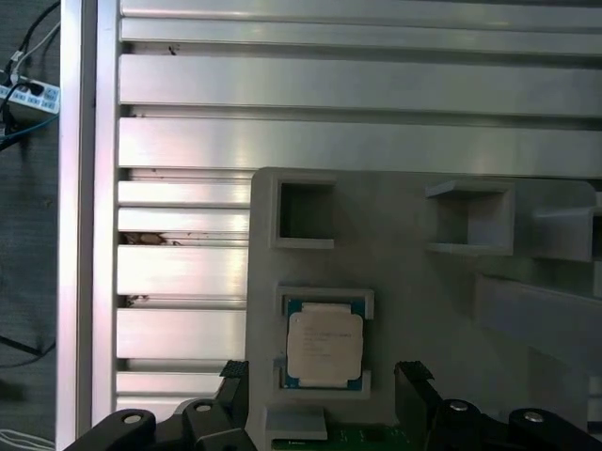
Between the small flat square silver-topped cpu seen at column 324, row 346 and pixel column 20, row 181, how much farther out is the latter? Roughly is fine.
824 millimetres, approximately.
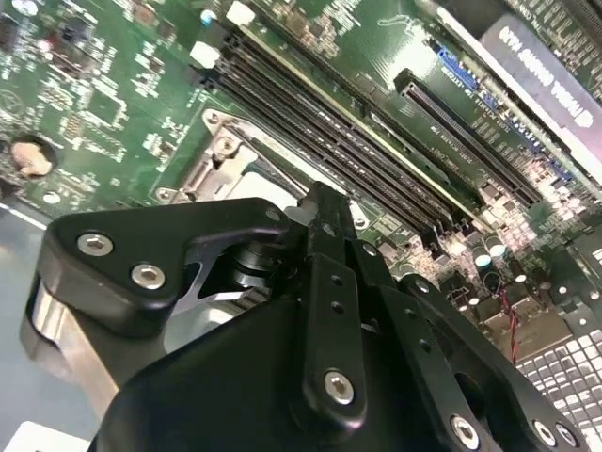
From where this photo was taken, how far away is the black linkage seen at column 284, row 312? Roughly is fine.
I'd say 84 millimetres.
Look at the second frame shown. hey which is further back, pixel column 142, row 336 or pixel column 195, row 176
Looks like pixel column 195, row 176.
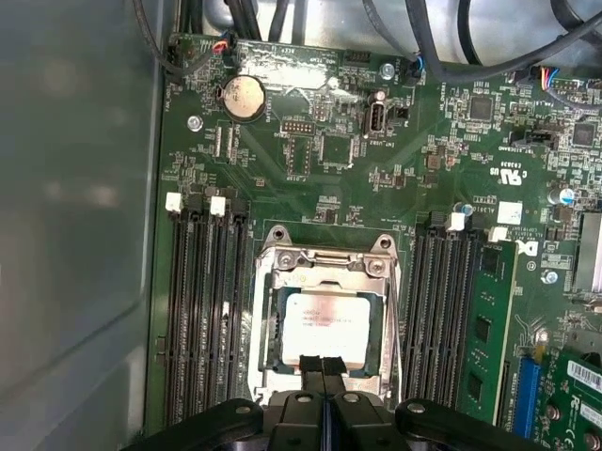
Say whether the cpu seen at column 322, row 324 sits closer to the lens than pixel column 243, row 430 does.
no
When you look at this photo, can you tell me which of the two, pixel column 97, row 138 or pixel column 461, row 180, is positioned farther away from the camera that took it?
Farther: pixel column 461, row 180
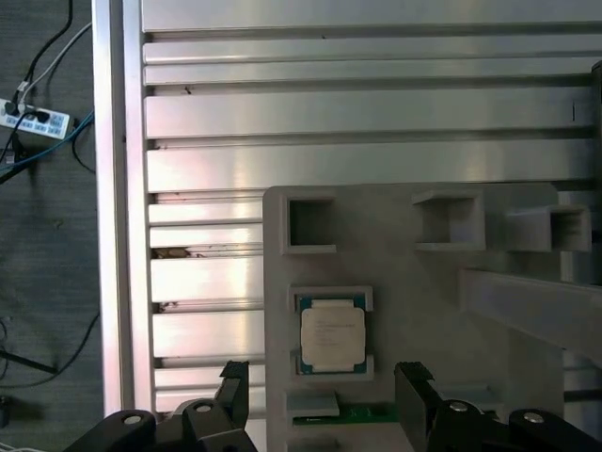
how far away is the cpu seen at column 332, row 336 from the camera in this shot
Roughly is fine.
Close to 250 millimetres.
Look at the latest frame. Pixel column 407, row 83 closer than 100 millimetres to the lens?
no
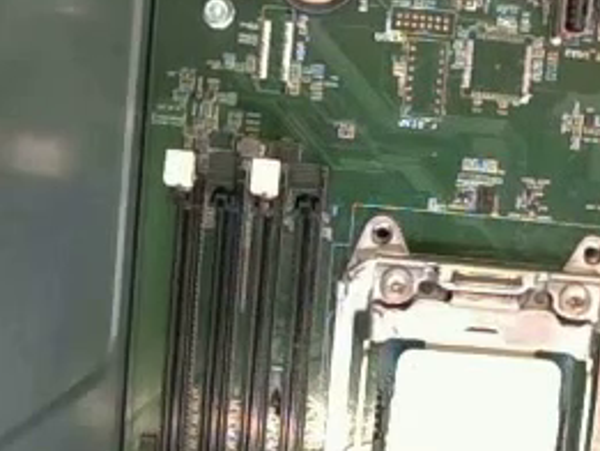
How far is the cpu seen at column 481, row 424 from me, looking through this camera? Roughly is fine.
Approximately 232 millimetres.
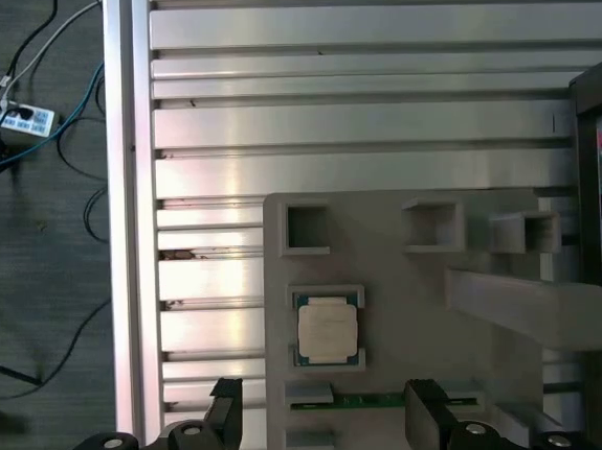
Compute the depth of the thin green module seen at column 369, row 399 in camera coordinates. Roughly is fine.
Somewhere near 307 millimetres.
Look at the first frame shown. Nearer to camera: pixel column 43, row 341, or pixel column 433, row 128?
I'd say pixel column 433, row 128.
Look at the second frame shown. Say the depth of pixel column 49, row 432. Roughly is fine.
About 165 millimetres.
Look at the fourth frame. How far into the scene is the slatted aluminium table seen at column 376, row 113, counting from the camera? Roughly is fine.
275 millimetres.
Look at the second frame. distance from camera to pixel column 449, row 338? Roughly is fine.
It's roughly 103 millimetres from the lens.
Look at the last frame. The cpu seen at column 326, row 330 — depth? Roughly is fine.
302 millimetres or so.
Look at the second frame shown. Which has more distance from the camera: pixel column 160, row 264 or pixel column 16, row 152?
I'd go with pixel column 16, row 152.
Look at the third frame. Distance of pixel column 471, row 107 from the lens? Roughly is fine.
Depth: 195 millimetres.
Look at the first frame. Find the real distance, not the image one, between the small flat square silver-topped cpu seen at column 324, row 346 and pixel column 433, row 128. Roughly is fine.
approx 150 millimetres
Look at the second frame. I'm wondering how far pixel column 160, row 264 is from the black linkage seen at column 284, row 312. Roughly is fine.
Straight line: 28 millimetres.
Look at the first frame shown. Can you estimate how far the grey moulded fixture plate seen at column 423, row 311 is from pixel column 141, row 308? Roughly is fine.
About 177 millimetres apart.
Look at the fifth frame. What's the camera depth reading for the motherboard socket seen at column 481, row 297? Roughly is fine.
I'd estimate 232 millimetres.
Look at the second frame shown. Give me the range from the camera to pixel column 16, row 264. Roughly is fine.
201 millimetres from the camera.
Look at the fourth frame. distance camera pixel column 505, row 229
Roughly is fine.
Maybe 270 millimetres.
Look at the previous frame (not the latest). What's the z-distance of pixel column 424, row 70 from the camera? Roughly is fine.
236 millimetres, roughly.
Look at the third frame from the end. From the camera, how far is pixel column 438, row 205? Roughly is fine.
Roughly 267 millimetres.
